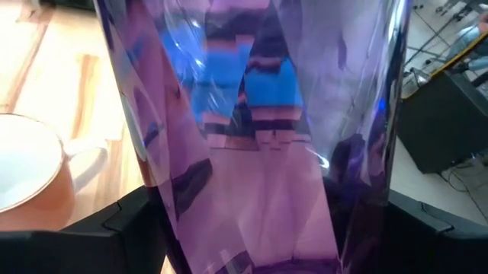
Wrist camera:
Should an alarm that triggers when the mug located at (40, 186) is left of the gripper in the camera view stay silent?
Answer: No.
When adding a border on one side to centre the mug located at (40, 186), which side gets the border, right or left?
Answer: Left.
